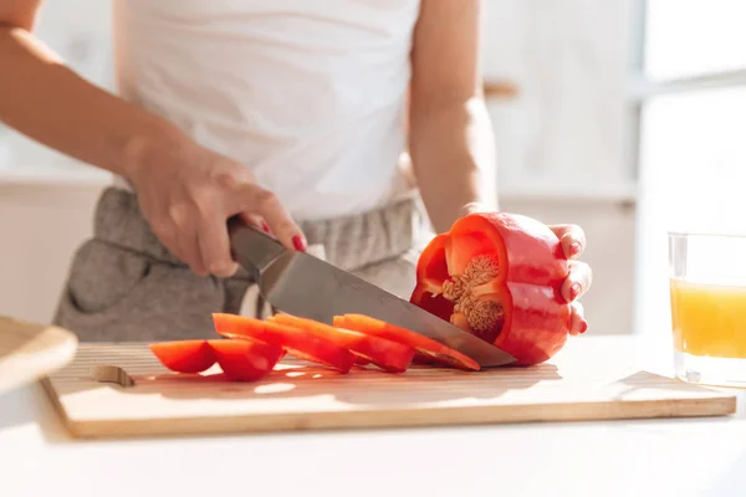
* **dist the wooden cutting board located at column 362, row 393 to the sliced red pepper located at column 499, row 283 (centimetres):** 14.0
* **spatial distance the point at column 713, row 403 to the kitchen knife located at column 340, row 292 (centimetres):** 25.0
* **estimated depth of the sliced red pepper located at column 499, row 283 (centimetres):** 96.7
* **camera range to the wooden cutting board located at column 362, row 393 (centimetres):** 87.4
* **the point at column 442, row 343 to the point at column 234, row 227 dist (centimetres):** 17.1
